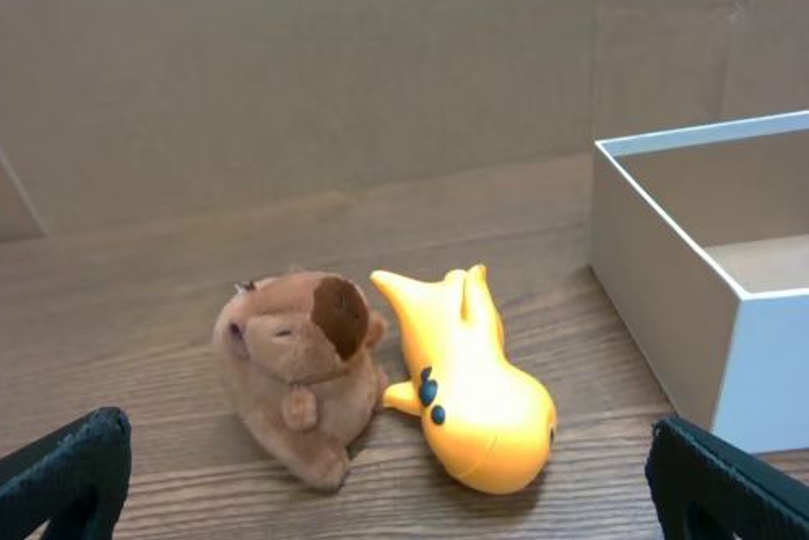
Input: Suppose the yellow toy stays put and the brown plush animal gets nudged away from it. Seen from the camera, does the brown plush animal slide left or right?
Output: Left.
Input: Splitting the picture with one vertical line so the yellow toy and the brown plush animal land on different sides, which side gets the brown plush animal: left or right?
Output: Left.
